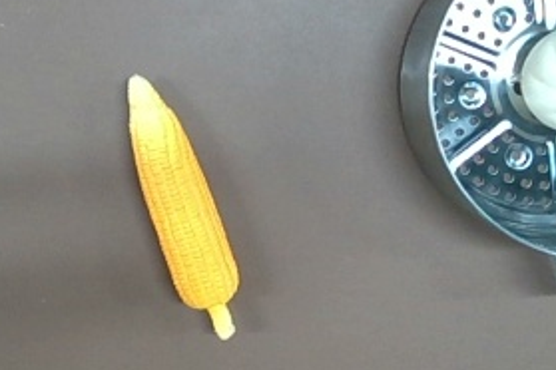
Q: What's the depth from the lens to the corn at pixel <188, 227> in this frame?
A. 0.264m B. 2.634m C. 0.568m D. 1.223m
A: C
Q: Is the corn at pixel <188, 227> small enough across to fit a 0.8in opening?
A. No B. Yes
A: A
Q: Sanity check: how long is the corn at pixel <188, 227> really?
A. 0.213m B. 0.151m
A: A
